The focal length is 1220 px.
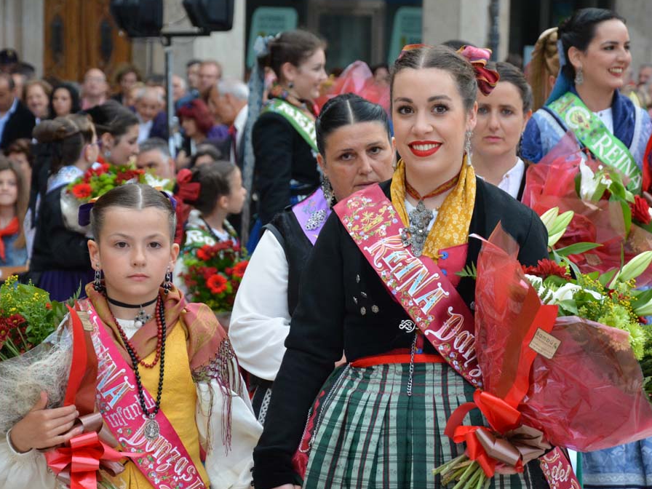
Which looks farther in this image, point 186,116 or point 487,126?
point 186,116

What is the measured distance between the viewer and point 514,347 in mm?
2621

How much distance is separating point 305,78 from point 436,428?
145 inches

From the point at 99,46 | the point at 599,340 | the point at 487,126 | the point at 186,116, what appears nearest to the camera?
the point at 599,340

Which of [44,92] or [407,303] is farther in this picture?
[44,92]

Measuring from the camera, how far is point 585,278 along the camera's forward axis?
9.02 ft

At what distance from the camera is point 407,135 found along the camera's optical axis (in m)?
2.88

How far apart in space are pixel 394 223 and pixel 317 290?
25 centimetres

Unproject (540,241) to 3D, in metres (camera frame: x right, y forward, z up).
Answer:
(0.52, 2.93, 0.01)

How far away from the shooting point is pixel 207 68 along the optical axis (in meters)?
13.1

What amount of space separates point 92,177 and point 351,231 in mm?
3248

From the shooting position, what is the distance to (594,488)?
4370mm

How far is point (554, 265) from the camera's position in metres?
2.72

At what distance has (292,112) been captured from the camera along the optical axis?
600cm

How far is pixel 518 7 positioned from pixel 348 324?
21.0m

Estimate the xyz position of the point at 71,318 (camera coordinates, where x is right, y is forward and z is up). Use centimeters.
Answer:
(-67, 325, -20)

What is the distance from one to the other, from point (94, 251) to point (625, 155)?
7.38 ft

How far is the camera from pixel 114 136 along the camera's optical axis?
7433 mm

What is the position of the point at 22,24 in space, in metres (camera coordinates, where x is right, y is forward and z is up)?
(-4.71, 19.08, 3.42)

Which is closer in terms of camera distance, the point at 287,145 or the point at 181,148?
the point at 287,145

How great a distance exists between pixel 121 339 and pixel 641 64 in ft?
51.1

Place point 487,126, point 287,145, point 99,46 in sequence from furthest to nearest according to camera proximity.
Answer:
point 99,46
point 287,145
point 487,126

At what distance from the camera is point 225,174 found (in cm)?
677
